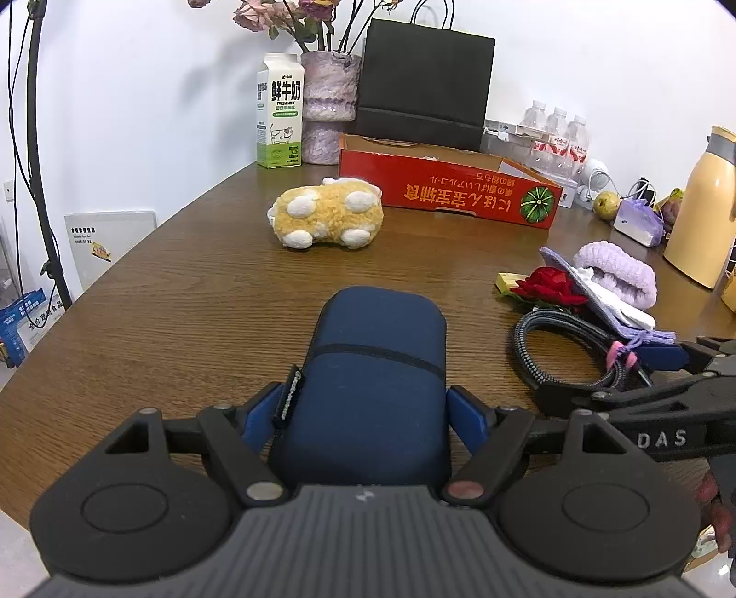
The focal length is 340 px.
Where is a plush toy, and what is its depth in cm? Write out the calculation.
Pixel: (341, 210)
Endpoints: (267, 214), (382, 213)
Size in pixels = sqrt((382 - 267)^2 + (214 - 213)^2) = 115 px
Actual size ≈ 10.5 cm
Depth = focal length * actual size / size in pixels = 340 * 10.5 / 115 = 31.0 cm
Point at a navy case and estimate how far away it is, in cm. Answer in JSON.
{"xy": [374, 360], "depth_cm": 14.7}
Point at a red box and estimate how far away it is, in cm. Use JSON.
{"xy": [415, 175], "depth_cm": 41.7}
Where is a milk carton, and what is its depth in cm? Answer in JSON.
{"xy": [279, 77], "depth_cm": 51.2}
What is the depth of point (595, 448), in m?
0.075
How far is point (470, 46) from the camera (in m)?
0.507
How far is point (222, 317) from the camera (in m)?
0.216
